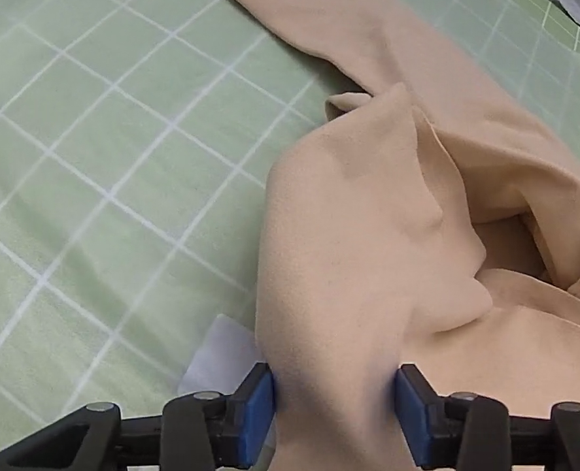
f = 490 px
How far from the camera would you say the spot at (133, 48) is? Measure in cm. Its depth is about 23.3 centimetres.
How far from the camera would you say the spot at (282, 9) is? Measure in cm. Its depth is about 27.0 centimetres.
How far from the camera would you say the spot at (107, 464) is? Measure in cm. Its depth is about 7.6 centimetres.
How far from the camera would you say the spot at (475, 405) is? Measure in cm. Its depth is about 9.3 centimetres.
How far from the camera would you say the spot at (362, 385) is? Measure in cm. Its depth is about 13.5 centimetres.
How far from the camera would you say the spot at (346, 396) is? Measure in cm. Its depth is about 13.2 centimetres.
